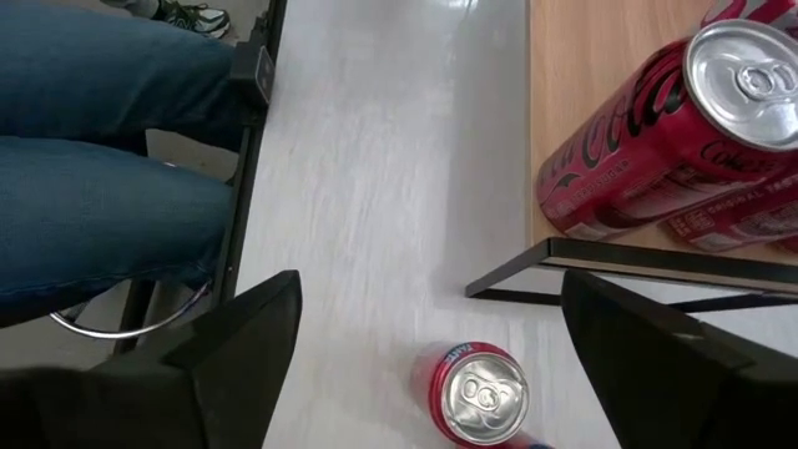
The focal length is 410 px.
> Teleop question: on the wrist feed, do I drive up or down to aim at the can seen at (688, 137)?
Up
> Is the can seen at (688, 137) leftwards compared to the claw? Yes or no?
No
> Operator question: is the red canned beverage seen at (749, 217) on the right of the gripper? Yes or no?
Yes
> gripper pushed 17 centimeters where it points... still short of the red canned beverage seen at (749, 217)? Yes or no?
No
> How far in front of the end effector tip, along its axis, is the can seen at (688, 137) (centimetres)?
~5 centimeters
